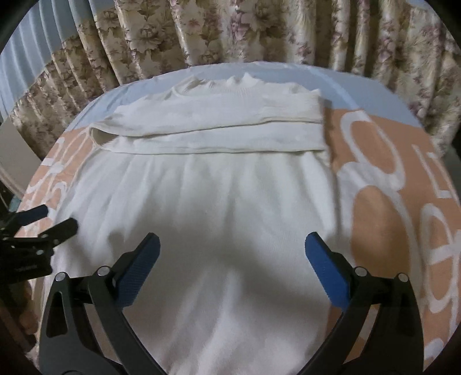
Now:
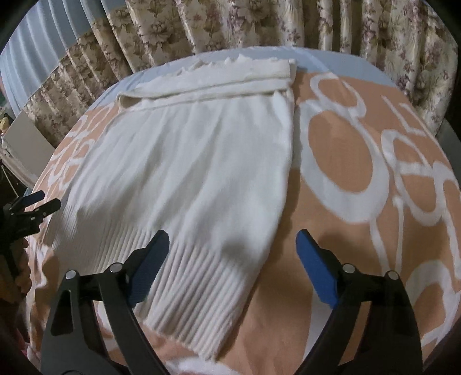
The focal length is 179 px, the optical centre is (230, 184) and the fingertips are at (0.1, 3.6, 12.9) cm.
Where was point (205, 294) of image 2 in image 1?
out of view
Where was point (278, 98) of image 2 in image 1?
[310, 161]
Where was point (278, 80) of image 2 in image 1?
[306, 126]
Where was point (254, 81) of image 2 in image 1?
[272, 125]
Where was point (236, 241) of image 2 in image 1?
out of view
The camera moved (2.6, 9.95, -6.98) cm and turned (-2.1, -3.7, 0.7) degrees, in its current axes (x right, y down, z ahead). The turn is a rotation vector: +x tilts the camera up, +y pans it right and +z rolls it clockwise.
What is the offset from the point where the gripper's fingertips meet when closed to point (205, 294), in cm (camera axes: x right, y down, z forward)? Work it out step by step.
In image 1: out of view, so can't triangulate
Estimated depth ≈ 11.9 cm
Right of the camera ≈ -2.0 cm
Down from the camera ≈ 8.6 cm
Offset = (right, down, depth) − fingertips = (-2.0, 8.6, 11.9) − (0.1, 3.6, 12.9) = (-2.1, 5.0, -1.0) cm
Between the fingers? no
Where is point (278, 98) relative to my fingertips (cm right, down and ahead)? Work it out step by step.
In image 1: (310, 161)
Lens distortion: too large to triangulate
Estimated depth ≈ 23.3 cm
Right of the camera ≈ 7.0 cm
Down from the camera ≈ -12.6 cm
Offset = (right, down, depth) − fingertips = (7.0, -12.6, 23.3) − (0.1, 3.6, 12.9) = (6.9, -16.2, 10.4) cm
Between the fingers? no
